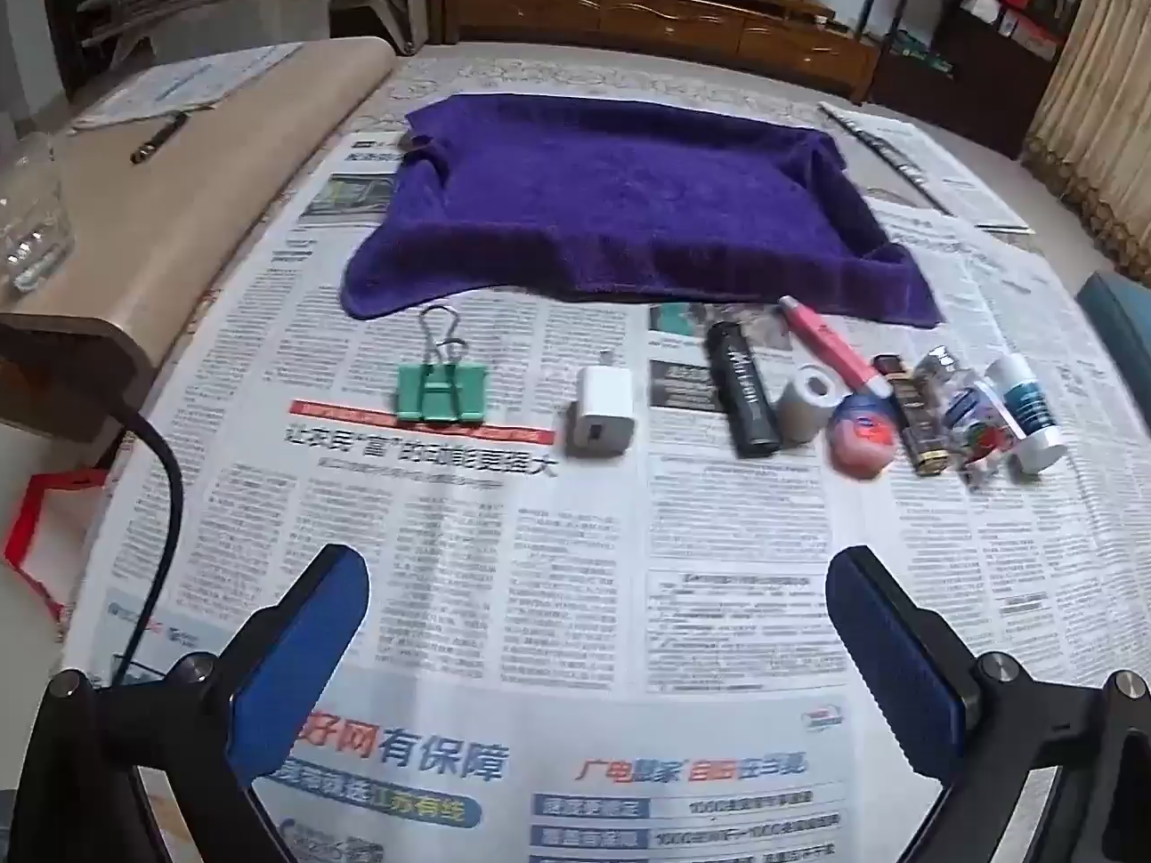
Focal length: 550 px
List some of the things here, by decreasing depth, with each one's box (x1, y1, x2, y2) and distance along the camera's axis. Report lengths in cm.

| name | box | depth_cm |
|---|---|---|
| purple towel | [342, 94, 941, 327] | 37.0 |
| pink pen | [779, 295, 893, 399] | 30.0 |
| black lighter | [705, 321, 782, 457] | 26.0 |
| white bottle | [986, 353, 1067, 475] | 25.0 |
| white tape roll | [775, 365, 846, 445] | 24.8 |
| green binder clip | [396, 303, 487, 424] | 24.5 |
| white power adapter | [571, 355, 635, 456] | 23.7 |

